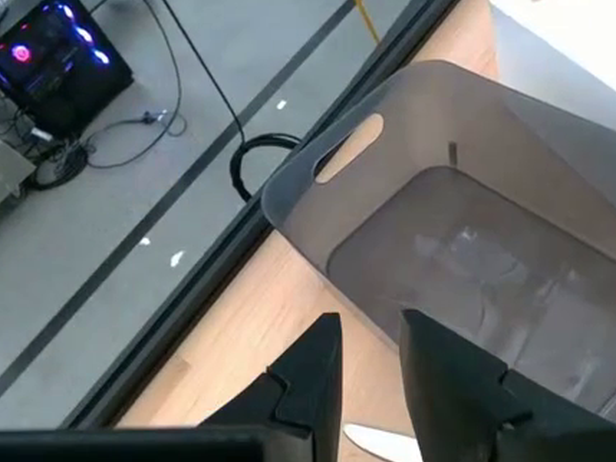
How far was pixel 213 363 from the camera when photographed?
29.2 cm

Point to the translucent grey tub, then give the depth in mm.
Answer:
(507, 270), 263 mm

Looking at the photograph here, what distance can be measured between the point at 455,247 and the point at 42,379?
1.498 m

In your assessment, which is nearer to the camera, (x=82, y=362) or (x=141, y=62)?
(x=82, y=362)

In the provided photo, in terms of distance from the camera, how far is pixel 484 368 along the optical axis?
0.073m

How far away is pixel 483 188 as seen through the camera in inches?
11.73

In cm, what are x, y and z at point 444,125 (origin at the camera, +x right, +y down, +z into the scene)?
(8.6, -6.6, 29.1)

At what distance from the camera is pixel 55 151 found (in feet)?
6.636

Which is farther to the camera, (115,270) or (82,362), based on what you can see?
(115,270)

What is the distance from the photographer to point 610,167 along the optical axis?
0.699 feet

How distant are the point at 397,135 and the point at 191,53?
2.117 m

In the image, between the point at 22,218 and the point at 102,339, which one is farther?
the point at 22,218

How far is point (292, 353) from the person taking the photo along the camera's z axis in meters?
0.082

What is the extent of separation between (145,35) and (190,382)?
252.8cm

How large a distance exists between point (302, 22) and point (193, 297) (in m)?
1.980

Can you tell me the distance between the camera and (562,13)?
0.314m

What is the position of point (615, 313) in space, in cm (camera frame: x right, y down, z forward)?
(15.9, 4.3, 23.2)

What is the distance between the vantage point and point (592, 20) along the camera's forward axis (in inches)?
12.30
